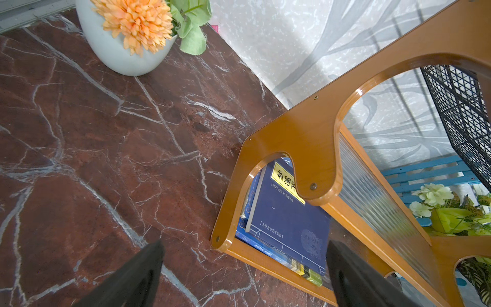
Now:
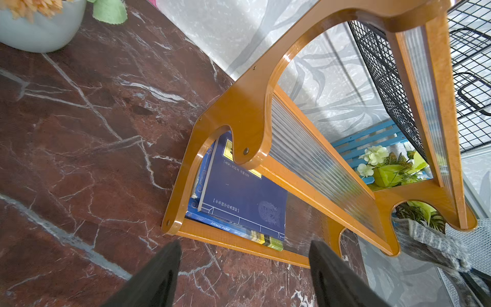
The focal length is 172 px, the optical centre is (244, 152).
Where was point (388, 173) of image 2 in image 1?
[450, 217]
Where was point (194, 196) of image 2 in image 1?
[243, 215]
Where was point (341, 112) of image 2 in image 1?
[392, 141]
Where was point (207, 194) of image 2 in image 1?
[255, 216]
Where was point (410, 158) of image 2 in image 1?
[481, 204]
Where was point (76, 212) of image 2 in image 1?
[146, 217]
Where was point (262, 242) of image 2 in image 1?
[302, 273]
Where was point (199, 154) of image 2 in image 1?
[250, 175]
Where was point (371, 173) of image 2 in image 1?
[428, 214]
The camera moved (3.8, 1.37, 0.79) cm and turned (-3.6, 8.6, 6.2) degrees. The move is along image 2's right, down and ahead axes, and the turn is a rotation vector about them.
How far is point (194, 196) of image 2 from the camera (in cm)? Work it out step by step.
Match in image 1: (243, 215)
Lens distortion: small
With the camera's turn undone = (243, 215) rotated by (3.6, -8.6, -6.2) degrees = (224, 205)
Shift in x = 224 − 194 = 30 px
Pixels from centre = 224 − 244 = -20 px
Depth = (focal length × move right − pixels from centre × move ahead) ÷ shift = (172 × 3.8 − (-20) × 0.79) ÷ 30 = (653.6 − (-15.8)) ÷ 30 = 669.4 ÷ 30 = 22.3 cm
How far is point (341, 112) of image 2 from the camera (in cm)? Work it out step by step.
Match in image 1: (392, 141)
Lens distortion: small
With the camera's turn undone = (392, 141) rotated by (3.6, -8.6, -6.2) degrees = (351, 119)
Shift in x = 351 − 341 = 10 px
Pixels from centre = 351 − 244 = 107 px
Depth = (focal length × move right − pixels from centre × move ahead) ÷ shift = (172 × 3.8 − 107 × 0.79) ÷ 10 = (653.6 − 84.53) ÷ 10 = 569.07 ÷ 10 = 56.9 cm
